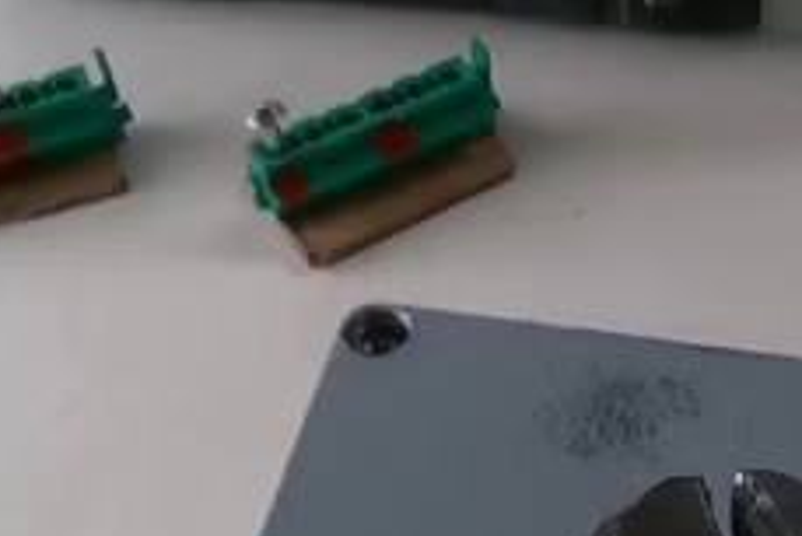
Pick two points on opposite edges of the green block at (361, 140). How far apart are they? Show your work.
Physical size ≈ 4.7 cm
Edge pixels: (252, 190), (488, 84)
Size in the image = √((488 − 252)² + (190 − 84)²) = 259 px
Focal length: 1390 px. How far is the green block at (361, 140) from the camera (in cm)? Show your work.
Distance from the camera = focal length × physical size ÷ size in the image = 1390 × 4.7 ÷ 259 = 25.2 cm
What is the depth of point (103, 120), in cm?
25.8
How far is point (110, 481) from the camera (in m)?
0.219
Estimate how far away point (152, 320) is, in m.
0.240
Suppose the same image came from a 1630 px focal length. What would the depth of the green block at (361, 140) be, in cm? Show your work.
Distance from the camera = focal length × physical size ÷ size in the image = 1630 × 4.7 ÷ 259 = 29.6 cm
